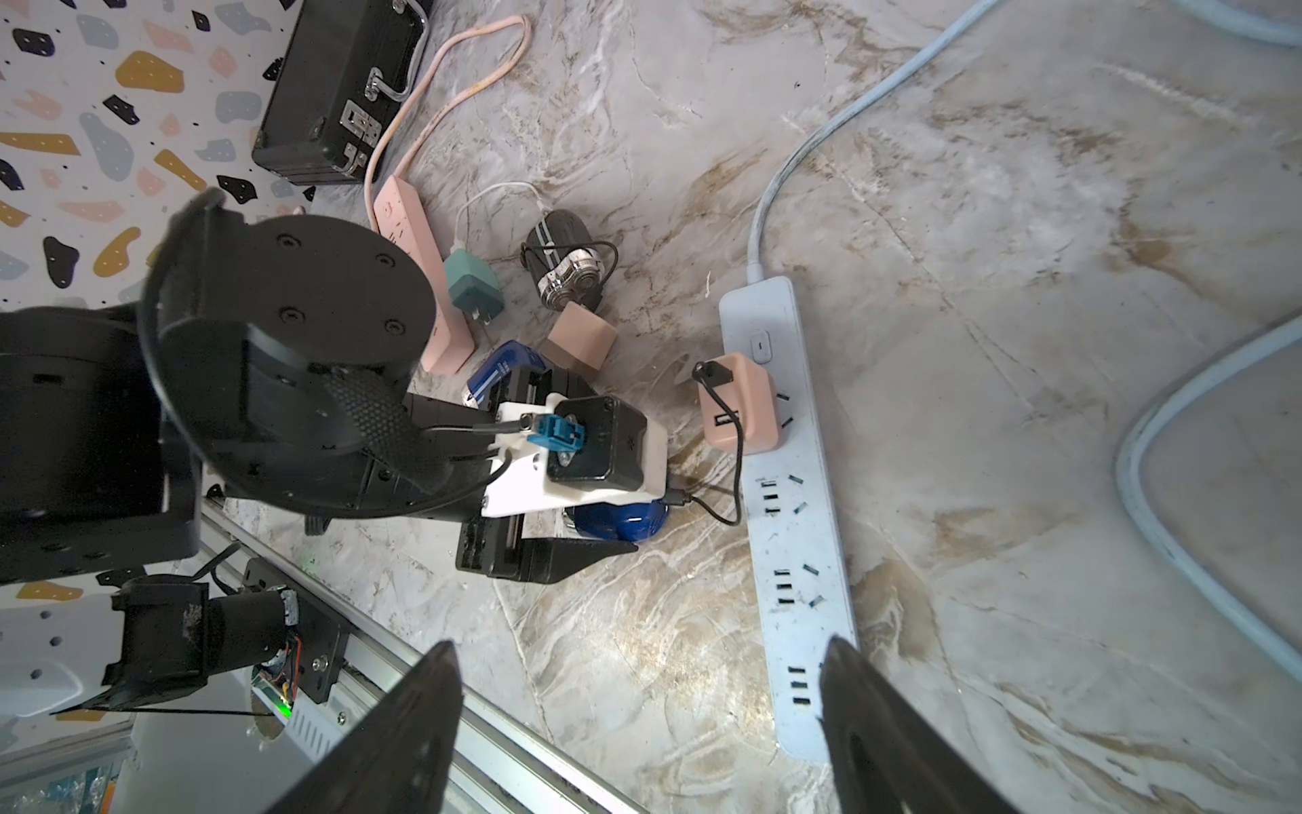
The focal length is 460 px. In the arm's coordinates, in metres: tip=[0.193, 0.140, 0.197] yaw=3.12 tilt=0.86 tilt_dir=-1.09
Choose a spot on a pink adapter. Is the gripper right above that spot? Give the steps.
Pink adapter: pixel (757, 418)
Spot straight below the gripper: (796, 590)
Gap right in the picture ≈ -0.005 m
Gap up in the picture ≈ 0.073 m
Picture right, in the arm's axes = (cos(yaw), sin(yaw)) = (cos(3.12), sin(3.12)) = (-1.000, 0.022)
Picture up, in the arm's axes = (-sin(yaw), cos(yaw)) = (-0.022, -1.000)
Move = gap right * picture right + gap up * picture up = -0.005 * (-1.000, 0.022) + 0.073 * (-0.022, -1.000) = (0.003, -0.073) m
Goal = tip + move = (0.193, 0.140) + (0.003, -0.073) = (0.196, 0.067) m
Distance to move = sqrt(0.003^2 + (-0.073)^2) = 0.073 m
Lined up (within 0.02 m)? 0.073 >= 0.02, so no
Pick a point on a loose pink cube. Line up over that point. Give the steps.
Loose pink cube: pixel (581, 338)
Spot straight below the gripper: (796, 590)
Gap right in the picture ≈ -0.136 m
Gap up in the picture ≈ 0.149 m
Picture right, in the arm's axes = (cos(yaw), sin(yaw)) = (cos(3.12), sin(3.12)) = (-1.000, 0.022)
Picture up, in the arm's axes = (-sin(yaw), cos(yaw)) = (-0.022, -1.000)
Move = gap right * picture right + gap up * picture up = -0.136 * (-1.000, 0.022) + 0.149 * (-0.022, -1.000) = (0.133, -0.152) m
Goal = tip + move = (0.193, 0.140) + (0.133, -0.152) = (0.326, -0.012) m
Distance to move = sqrt(0.133^2 + (-0.152)^2) = 0.202 m
Lined up before the move (within 0.02 m)? 0.202 >= 0.02, so no
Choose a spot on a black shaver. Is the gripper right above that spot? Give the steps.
Black shaver: pixel (563, 265)
Spot straight below the gripper: (796, 590)
Gap right in the picture ≈ -0.148 m
Gap up in the picture ≈ 0.202 m
Picture right, in the arm's axes = (cos(yaw), sin(yaw)) = (cos(3.12), sin(3.12)) = (-1.000, 0.022)
Picture up, in the arm's axes = (-sin(yaw), cos(yaw)) = (-0.022, -1.000)
Move = gap right * picture right + gap up * picture up = -0.148 * (-1.000, 0.022) + 0.202 * (-0.022, -1.000) = (0.144, -0.205) m
Goal = tip + move = (0.193, 0.140) + (0.144, -0.205) = (0.337, -0.065) m
Distance to move = sqrt(0.144^2 + (-0.205)^2) = 0.251 m
Lined up (within 0.02 m)? 0.251 >= 0.02, so no
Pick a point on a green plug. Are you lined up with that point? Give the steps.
Green plug: pixel (473, 286)
Spot straight below the gripper: (796, 590)
Gap right in the picture ≈ -0.239 m
Gap up in the picture ≈ 0.207 m
Picture right, in the arm's axes = (cos(yaw), sin(yaw)) = (cos(3.12), sin(3.12)) = (-1.000, 0.022)
Picture up, in the arm's axes = (-sin(yaw), cos(yaw)) = (-0.022, -1.000)
Move = gap right * picture right + gap up * picture up = -0.239 * (-1.000, 0.022) + 0.207 * (-0.022, -1.000) = (0.234, -0.212) m
Goal = tip + move = (0.193, 0.140) + (0.234, -0.212) = (0.427, -0.072) m
Distance to move = sqrt(0.234^2 + (-0.212)^2) = 0.316 m
Lined up (within 0.02 m)? 0.316 >= 0.02, so no
